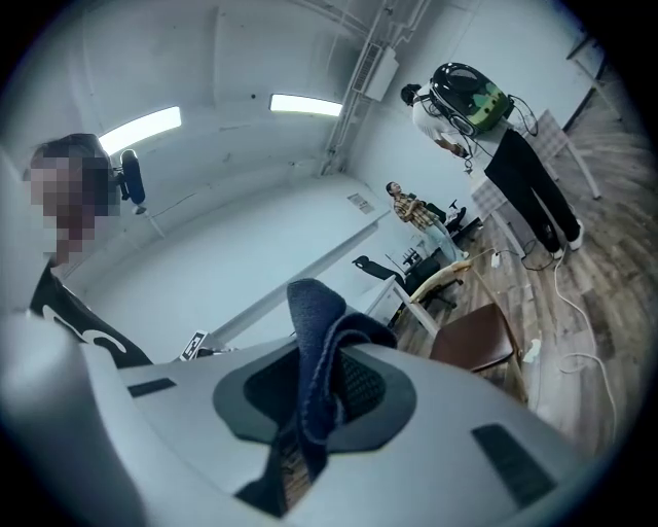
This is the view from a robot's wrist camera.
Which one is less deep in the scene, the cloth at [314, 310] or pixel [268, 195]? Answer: I'd say the cloth at [314, 310].
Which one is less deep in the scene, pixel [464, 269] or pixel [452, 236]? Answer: I'd say pixel [464, 269].
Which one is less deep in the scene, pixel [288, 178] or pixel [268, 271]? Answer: I'd say pixel [268, 271].
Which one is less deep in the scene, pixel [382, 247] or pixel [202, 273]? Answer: I'd say pixel [202, 273].
